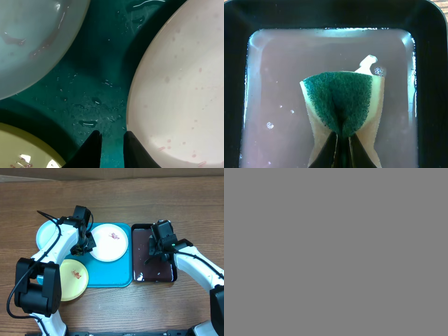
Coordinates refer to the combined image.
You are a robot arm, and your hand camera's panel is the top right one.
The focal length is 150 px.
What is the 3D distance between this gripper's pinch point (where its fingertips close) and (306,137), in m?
0.065

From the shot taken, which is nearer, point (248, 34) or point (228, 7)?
point (228, 7)

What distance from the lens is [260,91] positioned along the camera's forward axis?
15.5 cm

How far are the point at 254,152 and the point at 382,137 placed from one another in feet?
0.412

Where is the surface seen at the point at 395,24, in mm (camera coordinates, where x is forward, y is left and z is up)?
(144, -58, 58)

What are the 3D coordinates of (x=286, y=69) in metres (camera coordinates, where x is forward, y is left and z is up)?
(0.155, 0.050, 0.014)

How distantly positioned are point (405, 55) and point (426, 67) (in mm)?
25

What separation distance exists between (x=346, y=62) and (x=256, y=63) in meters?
0.091

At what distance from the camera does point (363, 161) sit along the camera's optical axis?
0.059m

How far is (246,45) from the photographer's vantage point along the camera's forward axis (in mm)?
157

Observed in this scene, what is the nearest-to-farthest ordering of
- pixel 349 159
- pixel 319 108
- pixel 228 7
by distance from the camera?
1. pixel 349 159
2. pixel 319 108
3. pixel 228 7

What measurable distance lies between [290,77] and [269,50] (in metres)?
0.037

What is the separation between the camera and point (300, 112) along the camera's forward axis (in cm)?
15.1

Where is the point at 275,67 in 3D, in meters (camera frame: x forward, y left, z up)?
(0.156, 0.061, 0.017)

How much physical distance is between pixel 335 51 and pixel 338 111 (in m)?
0.076

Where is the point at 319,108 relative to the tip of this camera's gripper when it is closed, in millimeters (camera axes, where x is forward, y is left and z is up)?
(6, 15, 18)

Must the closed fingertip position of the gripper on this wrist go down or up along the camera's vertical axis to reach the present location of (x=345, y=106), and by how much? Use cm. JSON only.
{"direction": "up", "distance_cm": 2.0}

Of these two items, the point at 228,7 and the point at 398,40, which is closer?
the point at 228,7

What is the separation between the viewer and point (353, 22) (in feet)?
0.482

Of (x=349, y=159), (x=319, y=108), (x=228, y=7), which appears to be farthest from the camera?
(x=228, y=7)

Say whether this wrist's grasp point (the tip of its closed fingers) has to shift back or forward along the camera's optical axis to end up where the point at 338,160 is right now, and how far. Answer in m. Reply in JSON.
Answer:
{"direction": "back", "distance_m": 0.032}

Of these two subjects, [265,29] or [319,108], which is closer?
[319,108]

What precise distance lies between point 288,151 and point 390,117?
0.342ft

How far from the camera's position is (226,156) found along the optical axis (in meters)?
0.136

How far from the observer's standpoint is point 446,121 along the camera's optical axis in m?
0.106

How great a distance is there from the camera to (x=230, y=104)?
141 millimetres

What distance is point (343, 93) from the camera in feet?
0.325
